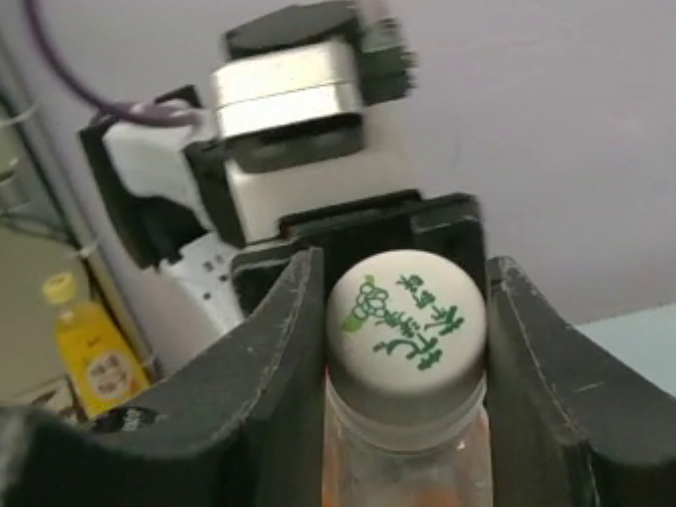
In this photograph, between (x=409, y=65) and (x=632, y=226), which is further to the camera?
(x=632, y=226)

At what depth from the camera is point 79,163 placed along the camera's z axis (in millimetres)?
831

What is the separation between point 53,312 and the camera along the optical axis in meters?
0.971

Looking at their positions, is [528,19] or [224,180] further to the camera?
[528,19]

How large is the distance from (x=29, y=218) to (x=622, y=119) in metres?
0.632

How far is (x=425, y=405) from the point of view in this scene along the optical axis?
0.131m

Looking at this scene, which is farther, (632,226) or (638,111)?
(632,226)

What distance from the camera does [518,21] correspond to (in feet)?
2.469

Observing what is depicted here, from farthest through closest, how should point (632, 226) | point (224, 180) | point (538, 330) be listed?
point (632, 226) → point (224, 180) → point (538, 330)

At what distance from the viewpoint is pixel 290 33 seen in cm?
23.0

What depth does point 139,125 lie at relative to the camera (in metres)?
0.551

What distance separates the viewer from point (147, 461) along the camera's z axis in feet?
0.150

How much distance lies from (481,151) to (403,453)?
0.715 metres

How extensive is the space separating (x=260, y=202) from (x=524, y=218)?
65.7cm

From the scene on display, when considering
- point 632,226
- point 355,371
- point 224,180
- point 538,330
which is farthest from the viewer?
point 632,226

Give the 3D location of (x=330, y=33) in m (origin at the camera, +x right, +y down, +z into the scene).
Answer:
(-0.002, -0.064, 0.226)

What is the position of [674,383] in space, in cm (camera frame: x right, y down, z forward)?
(33.5, 13.0, 76.6)

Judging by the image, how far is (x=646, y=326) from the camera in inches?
33.16

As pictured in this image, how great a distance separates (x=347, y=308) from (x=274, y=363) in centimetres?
4.2

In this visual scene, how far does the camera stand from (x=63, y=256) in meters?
0.891

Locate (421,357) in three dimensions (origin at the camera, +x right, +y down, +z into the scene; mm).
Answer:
(14, 17, 130)

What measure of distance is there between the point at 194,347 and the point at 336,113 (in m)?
0.775

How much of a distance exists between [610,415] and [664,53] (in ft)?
2.594
